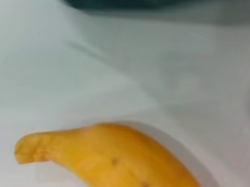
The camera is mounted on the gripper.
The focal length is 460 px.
What's the depth to the spot at column 130, row 27 (millimeters)? Reply in plain English.
The depth is 250 mm.
Taking depth into account, what's the distance between the spot at column 209, row 167 and the spot at column 205, row 174 (millimeters)? Reply in plain English.
roughly 4 mm
Give me the direct distance from the spot at column 25, row 58 to the spot at column 130, row 27. [millimeters] Reply in plain English.
About 61 mm apart.
Looking at this photo, what's the depth of the spot at column 75, row 68 (millimeters)? Reply in plain English.
About 249 mm from the camera.
What is the true 3D distance from the spot at column 82, row 30 to the spot at column 75, row 68 (millimeters)? Reply in plain English.
~22 mm
Could you estimate how far the spot at column 82, row 30 is from the camera (millimeters)? Reply in plain English.
253 mm.
distance from camera to the spot at column 25, row 58 (millimeters)? Reply in plain English.
About 253 mm from the camera.
